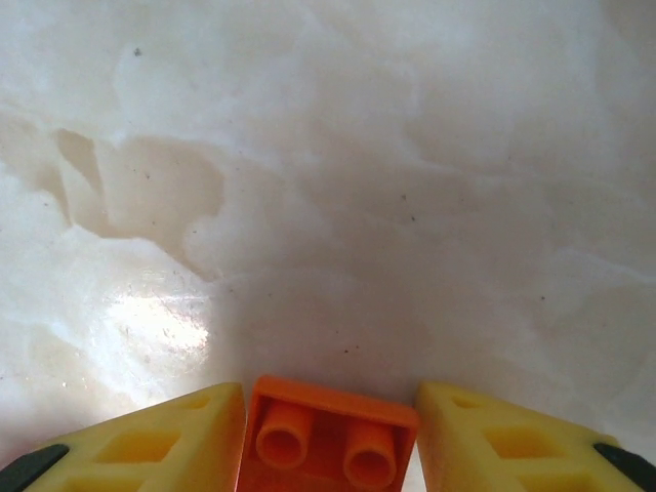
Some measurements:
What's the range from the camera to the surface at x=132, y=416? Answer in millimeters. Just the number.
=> 73
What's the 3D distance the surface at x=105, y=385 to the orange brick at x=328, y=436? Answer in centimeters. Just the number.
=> 5.8
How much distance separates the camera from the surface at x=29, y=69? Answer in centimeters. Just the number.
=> 8.6
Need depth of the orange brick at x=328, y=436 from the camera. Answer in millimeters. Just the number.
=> 85
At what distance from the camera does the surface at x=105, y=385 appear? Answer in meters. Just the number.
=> 0.100
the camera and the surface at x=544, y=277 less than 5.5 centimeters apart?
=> nope
